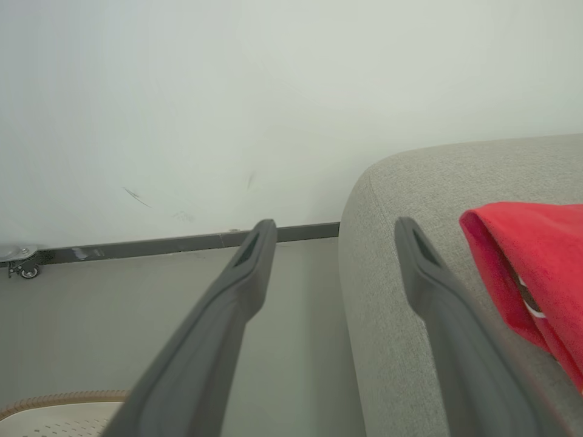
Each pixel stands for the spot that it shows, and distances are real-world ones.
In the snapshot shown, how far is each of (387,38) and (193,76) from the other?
1.228 ft

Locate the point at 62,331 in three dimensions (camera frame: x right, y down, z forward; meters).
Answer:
(-0.511, 0.253, 0.690)

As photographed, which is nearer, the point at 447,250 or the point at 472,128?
the point at 447,250

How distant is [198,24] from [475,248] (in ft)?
1.962

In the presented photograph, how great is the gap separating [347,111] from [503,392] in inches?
25.84

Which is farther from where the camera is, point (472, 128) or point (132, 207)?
point (132, 207)

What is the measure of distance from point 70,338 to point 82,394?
0.326m

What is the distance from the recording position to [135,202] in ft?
2.579

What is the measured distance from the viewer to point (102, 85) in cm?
63.1

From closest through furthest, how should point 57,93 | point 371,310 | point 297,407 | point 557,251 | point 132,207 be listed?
point 557,251 < point 371,310 < point 297,407 < point 57,93 < point 132,207

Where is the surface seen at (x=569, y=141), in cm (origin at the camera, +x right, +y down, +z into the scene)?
(36.8, -10.3, 36.4)

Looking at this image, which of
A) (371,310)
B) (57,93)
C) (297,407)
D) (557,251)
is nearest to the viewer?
(557,251)

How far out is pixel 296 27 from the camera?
0.565 m

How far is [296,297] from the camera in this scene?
2.314ft

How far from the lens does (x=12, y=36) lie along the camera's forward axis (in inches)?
23.01

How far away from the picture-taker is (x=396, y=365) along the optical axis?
239mm

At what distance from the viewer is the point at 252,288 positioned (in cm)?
8.8

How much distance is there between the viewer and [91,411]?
0.426 m

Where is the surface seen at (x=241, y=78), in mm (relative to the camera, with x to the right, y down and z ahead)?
(-95, -272, 617)

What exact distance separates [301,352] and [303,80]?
545 mm

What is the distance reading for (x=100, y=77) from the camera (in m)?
0.622

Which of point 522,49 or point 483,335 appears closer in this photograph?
point 483,335

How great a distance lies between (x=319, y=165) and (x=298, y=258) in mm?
253
